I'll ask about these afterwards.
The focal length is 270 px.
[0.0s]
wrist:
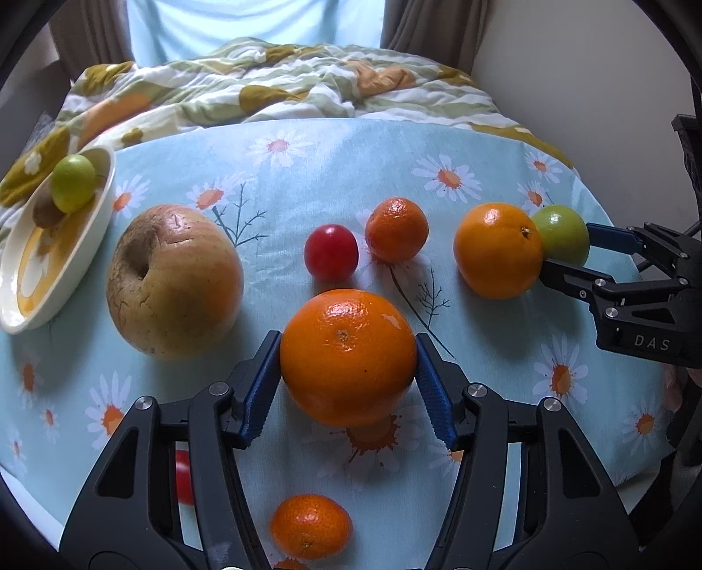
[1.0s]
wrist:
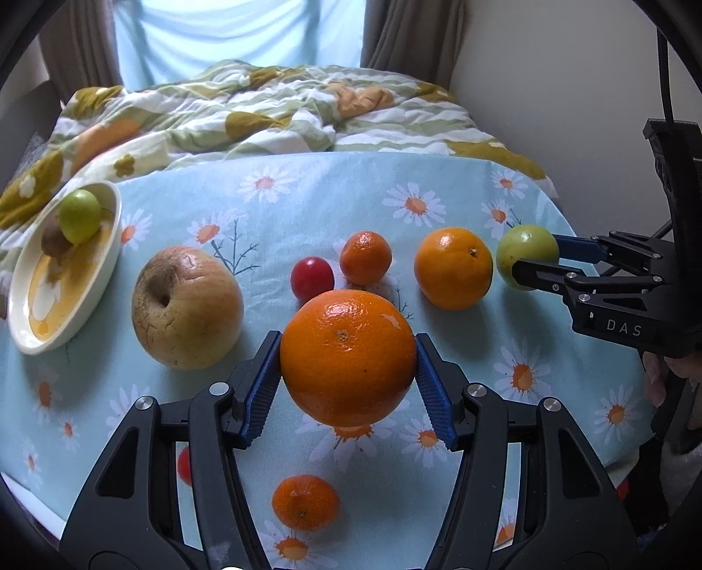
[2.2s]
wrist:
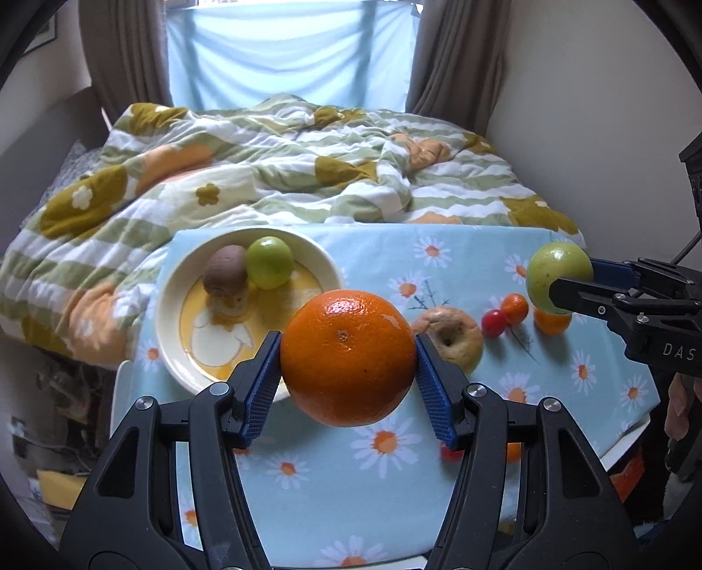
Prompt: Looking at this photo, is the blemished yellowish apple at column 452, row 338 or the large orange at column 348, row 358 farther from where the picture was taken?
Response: The blemished yellowish apple.

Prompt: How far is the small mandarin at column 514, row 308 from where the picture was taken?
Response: 26.8 cm.

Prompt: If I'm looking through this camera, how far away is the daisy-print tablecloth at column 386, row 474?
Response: 18.4 cm.

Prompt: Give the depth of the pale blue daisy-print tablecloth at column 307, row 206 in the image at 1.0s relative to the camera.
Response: 23.3 cm.

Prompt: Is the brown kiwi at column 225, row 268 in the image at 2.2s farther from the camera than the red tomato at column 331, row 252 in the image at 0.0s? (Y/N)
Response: Y.

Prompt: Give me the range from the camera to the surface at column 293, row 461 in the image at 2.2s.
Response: 18.5 cm.

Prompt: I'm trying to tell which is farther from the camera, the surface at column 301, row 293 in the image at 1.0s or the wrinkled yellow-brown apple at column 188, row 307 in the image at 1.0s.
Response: The surface at column 301, row 293 in the image at 1.0s.

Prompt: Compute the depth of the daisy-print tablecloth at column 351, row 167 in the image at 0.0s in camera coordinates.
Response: 20.1 cm.

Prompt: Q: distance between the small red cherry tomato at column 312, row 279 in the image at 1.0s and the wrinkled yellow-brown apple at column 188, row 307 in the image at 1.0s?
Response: 7.7 cm.

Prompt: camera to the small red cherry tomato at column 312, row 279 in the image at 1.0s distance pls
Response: 16.6 cm.

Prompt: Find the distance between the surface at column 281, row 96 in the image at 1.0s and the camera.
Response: 73.5 cm.

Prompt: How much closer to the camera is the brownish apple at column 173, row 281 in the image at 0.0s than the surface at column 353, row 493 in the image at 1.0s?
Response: 3.7 cm.

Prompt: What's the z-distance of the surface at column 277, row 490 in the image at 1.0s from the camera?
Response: 10.3 cm.

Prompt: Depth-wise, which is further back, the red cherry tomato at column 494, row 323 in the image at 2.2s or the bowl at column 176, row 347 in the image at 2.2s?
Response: The red cherry tomato.

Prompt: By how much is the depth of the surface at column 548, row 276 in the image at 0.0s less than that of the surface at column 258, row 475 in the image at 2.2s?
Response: 3.3 cm.

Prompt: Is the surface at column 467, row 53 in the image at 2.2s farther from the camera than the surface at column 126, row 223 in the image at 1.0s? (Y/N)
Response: Y.

